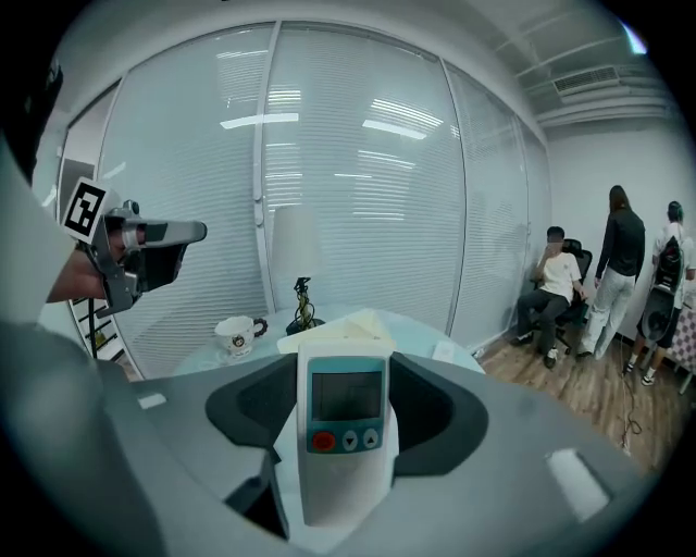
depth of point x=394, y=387 About 7.8 cm.
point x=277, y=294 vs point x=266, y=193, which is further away Point x=277, y=294.
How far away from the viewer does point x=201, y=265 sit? About 55.3 cm.
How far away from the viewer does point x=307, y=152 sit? About 56.3 cm.
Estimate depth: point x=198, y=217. About 50.6 cm.
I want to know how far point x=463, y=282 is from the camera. About 94.5 cm.
